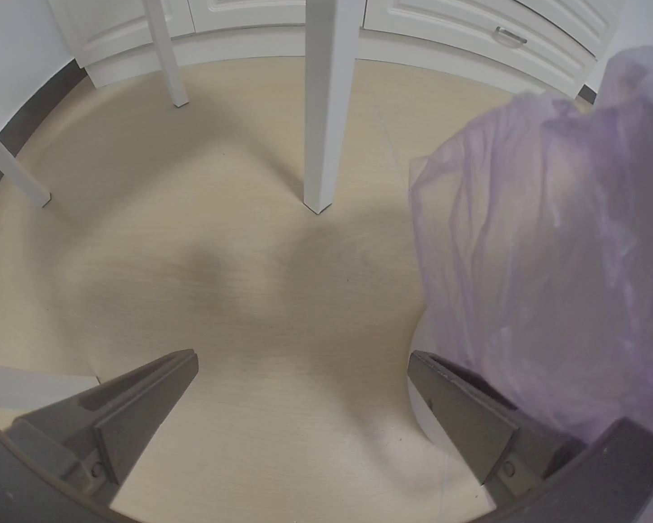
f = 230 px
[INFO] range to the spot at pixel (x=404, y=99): 401 millimeters
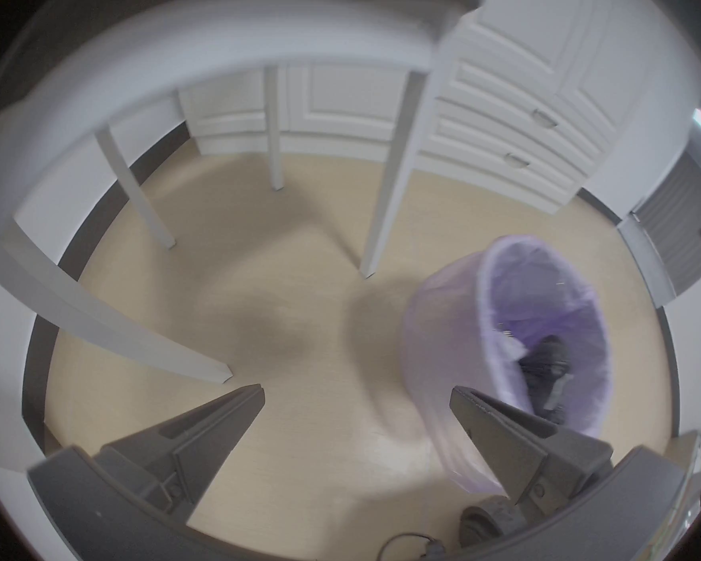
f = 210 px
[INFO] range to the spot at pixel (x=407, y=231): 515 millimeters
